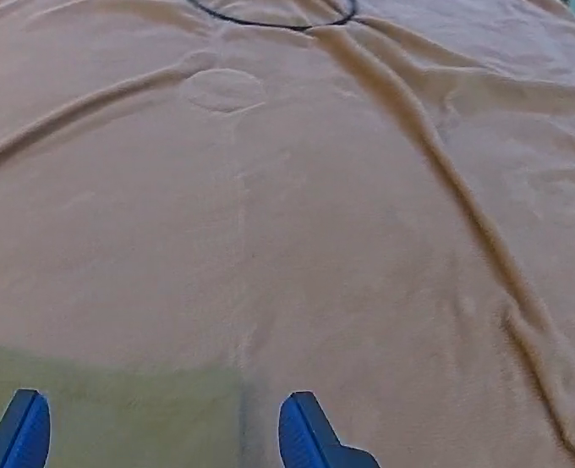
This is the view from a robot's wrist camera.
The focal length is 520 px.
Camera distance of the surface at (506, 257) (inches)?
10.1 inches.

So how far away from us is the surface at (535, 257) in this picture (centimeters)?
26.4 centimeters.

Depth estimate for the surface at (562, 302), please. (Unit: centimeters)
24.8 centimeters.

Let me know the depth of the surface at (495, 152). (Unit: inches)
12.5 inches.

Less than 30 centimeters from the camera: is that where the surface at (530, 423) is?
Yes.

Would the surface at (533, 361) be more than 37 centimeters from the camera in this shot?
No.

